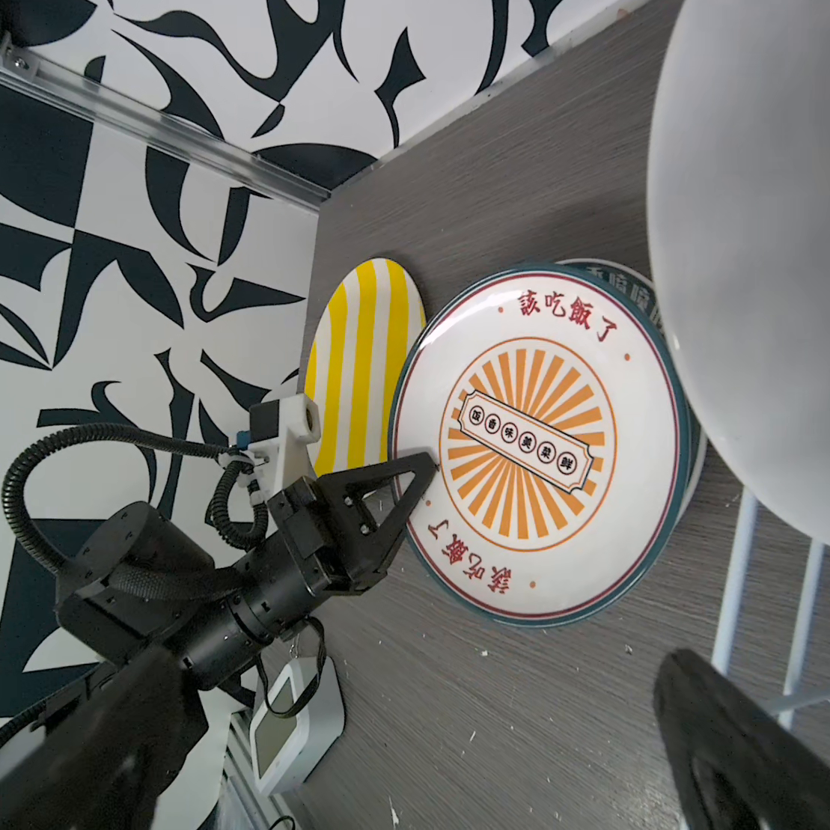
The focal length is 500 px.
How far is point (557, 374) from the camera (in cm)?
30.2
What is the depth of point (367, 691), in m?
0.494
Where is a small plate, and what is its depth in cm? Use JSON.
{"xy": [539, 401], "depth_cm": 31.1}
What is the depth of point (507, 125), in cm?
45.9
